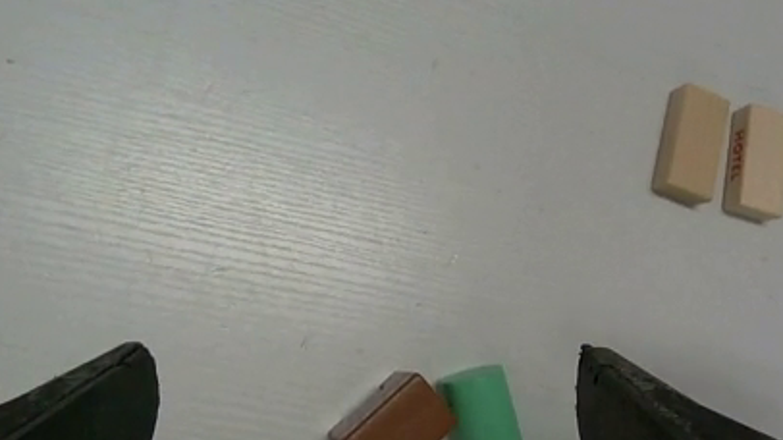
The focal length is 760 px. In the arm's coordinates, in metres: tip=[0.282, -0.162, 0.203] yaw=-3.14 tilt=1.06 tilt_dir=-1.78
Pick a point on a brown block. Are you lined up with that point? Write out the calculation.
Brown block: at (394, 429)
Where the gripper would land, going straight down: (225, 373)
Offset right in the image ≈ 0.068 m
Offset up in the image ≈ -0.023 m
Image right, in the arm's axes = (cos(yaw), sin(yaw)) = (cos(-3.14), sin(-3.14)) = (-1.000, -0.002)
Image up, in the arm's axes = (-sin(yaw), cos(yaw)) = (0.002, -1.000)
Move = offset right · image right + offset up · image up = 0.068 · (-1.000, -0.002) + (-0.023) · (0.002, -1.000) = (-0.068, 0.023) m
Target = tip + move = (0.282, -0.162) + (-0.068, 0.023) = (0.214, -0.139) m
Length of the move = √((-0.068)² + 0.023²) = 0.072 m
Lined up (within 0.02 m)? 0.072 ≥ 0.02, so no
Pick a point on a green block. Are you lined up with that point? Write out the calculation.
Green block: at (486, 435)
Where the gripper would land, going straight down: (225, 373)
Offset right in the image ≈ 0.112 m
Offset up in the image ≈ -0.026 m
Image right, in the arm's axes = (cos(yaw), sin(yaw)) = (cos(-3.14), sin(-3.14)) = (-1.000, -0.002)
Image up, in the arm's axes = (-sin(yaw), cos(yaw)) = (0.002, -1.000)
Move = offset right · image right + offset up · image up = 0.112 · (-1.000, -0.002) + (-0.026) · (0.002, -1.000) = (-0.112, 0.026) m
Target = tip + move = (0.282, -0.162) + (-0.112, 0.026) = (0.170, -0.136) m
Length of the move = √((-0.112)² + 0.026²) = 0.115 m
Lined up (within 0.02 m)? 0.115 ≥ 0.02, so no
